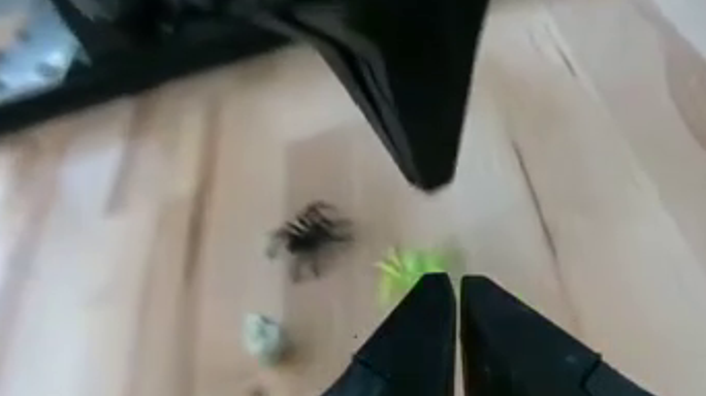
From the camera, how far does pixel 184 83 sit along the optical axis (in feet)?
1.20

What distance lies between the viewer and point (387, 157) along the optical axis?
27.3 centimetres

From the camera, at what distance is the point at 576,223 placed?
0.721 feet

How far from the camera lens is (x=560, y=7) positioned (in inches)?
12.20

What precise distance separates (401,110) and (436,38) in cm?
2.3

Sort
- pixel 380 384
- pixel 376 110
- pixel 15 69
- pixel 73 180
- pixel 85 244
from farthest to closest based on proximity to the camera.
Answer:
1. pixel 15 69
2. pixel 73 180
3. pixel 85 244
4. pixel 376 110
5. pixel 380 384

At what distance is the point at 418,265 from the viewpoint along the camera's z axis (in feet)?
0.75

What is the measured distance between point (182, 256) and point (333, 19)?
0.13 m

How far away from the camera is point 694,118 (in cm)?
23.5

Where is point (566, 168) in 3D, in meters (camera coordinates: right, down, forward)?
(0.078, -0.011, 0.239)

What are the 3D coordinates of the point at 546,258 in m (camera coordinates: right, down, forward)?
(0.063, 0.020, 0.215)

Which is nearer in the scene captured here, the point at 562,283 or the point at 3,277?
the point at 562,283

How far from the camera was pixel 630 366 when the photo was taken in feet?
0.59

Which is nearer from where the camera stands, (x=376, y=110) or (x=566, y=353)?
(x=566, y=353)

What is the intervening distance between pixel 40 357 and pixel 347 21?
0.572 feet

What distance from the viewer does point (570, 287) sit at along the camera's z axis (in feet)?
0.67

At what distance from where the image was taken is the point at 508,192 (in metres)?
0.24

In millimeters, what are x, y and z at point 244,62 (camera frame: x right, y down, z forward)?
(-57, -72, 361)

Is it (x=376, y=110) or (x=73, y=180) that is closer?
(x=376, y=110)

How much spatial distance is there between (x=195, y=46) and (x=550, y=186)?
213mm

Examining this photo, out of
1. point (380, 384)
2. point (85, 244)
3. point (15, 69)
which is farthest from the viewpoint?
point (15, 69)

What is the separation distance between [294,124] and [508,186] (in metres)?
0.11

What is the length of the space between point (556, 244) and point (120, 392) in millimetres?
155
